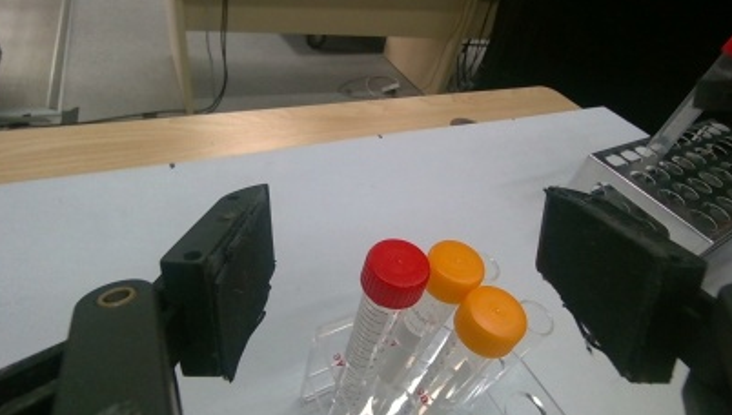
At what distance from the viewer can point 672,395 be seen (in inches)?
9.98

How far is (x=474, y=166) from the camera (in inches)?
15.98

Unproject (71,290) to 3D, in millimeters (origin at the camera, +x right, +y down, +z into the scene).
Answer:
(-170, 48, 227)

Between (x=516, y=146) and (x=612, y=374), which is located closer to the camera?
(x=612, y=374)

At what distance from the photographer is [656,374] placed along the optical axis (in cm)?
7.4

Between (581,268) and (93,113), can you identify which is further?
(93,113)

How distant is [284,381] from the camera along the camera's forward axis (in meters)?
0.214

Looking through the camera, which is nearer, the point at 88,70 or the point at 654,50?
the point at 654,50

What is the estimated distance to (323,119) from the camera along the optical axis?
0.455 m

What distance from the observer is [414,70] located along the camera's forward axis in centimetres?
210.7

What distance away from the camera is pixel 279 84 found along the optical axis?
1870 mm

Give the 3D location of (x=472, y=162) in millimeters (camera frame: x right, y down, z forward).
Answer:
(110, -46, 409)

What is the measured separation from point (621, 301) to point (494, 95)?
57.4cm

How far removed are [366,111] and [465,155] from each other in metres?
0.139

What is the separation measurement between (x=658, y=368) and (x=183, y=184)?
0.309 m

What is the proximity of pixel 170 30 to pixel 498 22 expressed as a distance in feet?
4.185

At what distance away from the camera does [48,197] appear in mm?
272

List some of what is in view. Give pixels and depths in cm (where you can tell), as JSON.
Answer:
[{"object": "clear plastic rack", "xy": [330, 355]}, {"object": "red-capped tube", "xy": [394, 272], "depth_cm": 12.1}]
